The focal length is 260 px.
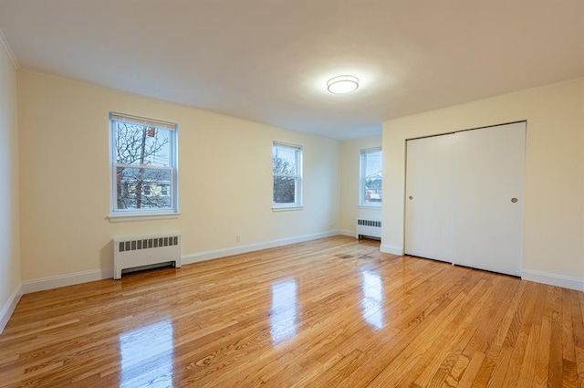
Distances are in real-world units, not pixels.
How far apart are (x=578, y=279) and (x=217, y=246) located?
15.9 feet

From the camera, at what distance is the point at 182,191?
13.1 feet

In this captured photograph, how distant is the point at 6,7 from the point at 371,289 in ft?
13.3

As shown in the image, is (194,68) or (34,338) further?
(194,68)

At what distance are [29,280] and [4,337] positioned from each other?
3.76 ft

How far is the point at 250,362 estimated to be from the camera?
1.73 m

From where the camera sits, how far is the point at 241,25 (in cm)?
206

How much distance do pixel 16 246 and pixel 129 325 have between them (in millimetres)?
1718

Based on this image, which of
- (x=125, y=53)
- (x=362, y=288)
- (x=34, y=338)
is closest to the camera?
(x=34, y=338)

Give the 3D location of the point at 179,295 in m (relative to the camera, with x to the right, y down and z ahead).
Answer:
(-1.25, 1.12, 2.84)

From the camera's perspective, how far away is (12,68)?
2641 mm

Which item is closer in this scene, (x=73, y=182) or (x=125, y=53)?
(x=125, y=53)

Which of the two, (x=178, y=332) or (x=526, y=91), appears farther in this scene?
(x=526, y=91)

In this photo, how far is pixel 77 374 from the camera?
161cm

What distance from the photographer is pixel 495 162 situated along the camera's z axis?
11.9 feet

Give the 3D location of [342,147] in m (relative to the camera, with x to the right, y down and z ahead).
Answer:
(1.31, -1.20, 6.64)

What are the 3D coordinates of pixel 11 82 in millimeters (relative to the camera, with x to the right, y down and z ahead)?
(-2838, -1126, 2602)

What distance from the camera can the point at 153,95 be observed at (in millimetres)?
3562

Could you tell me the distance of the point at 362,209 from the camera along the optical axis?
6191 millimetres

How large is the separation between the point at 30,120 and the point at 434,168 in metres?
5.48

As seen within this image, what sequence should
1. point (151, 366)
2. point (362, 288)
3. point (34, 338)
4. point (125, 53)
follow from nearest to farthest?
1. point (151, 366)
2. point (34, 338)
3. point (125, 53)
4. point (362, 288)

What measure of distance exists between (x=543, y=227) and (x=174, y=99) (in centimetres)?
518

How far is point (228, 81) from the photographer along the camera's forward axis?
122 inches
